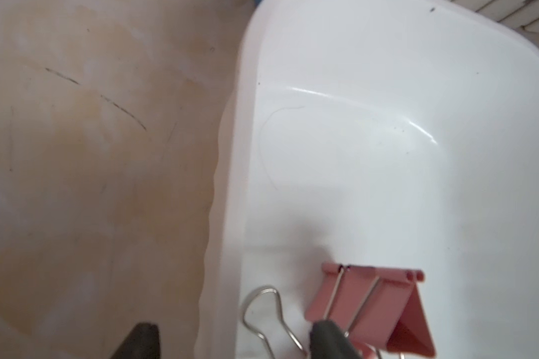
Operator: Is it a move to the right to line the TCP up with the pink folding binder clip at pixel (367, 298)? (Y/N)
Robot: Y
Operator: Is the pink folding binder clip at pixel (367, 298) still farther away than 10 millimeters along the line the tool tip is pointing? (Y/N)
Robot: Y
